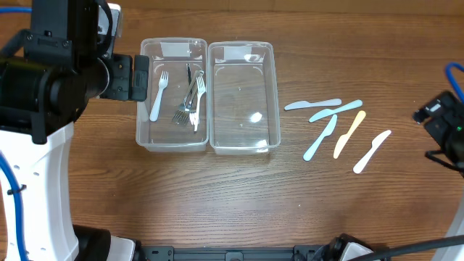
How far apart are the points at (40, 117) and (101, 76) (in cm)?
13.3
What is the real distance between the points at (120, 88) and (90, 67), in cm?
8.1
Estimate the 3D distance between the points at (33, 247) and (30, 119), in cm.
14.7
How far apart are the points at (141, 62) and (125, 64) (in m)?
0.031
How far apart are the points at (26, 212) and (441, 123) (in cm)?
58.2
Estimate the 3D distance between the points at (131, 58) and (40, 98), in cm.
19.8
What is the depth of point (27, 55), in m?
0.340
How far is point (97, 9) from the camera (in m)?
0.371
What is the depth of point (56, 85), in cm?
29.8
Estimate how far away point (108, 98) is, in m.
0.474
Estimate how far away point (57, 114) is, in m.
0.314
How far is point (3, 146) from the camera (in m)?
0.308
